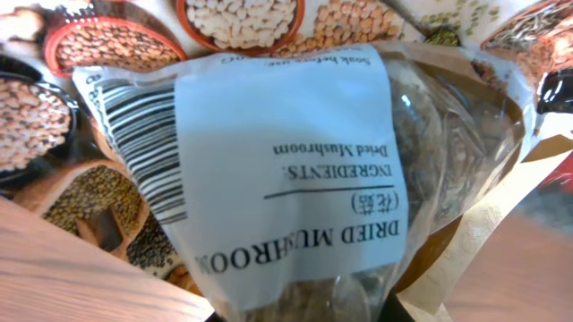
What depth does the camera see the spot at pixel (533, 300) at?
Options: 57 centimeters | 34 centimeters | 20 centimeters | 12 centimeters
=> 34 centimeters
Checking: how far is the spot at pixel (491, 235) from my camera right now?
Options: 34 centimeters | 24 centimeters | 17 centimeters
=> 34 centimeters
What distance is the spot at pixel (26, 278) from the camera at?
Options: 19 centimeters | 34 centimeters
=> 34 centimeters
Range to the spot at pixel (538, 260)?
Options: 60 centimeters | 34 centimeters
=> 34 centimeters
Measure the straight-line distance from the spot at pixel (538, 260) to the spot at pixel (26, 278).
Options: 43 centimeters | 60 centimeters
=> 60 centimeters
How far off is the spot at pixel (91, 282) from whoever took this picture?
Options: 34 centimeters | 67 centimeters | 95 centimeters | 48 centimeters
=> 34 centimeters
